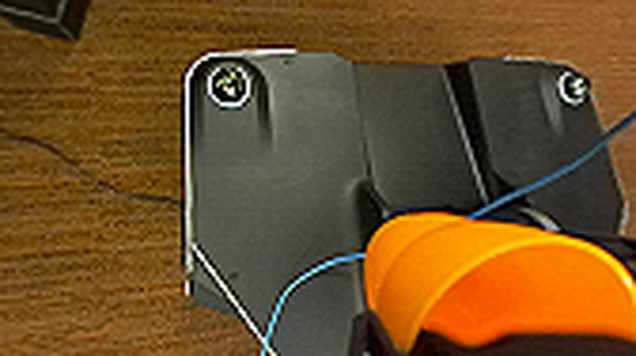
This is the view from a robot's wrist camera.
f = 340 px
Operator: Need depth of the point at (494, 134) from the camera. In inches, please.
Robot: 20.3
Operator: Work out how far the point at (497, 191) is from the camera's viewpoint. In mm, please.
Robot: 497
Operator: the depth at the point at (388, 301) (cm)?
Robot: 14.0
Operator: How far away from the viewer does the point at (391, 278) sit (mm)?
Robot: 145
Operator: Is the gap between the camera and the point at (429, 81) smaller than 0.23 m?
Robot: no
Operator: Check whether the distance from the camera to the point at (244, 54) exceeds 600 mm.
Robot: no
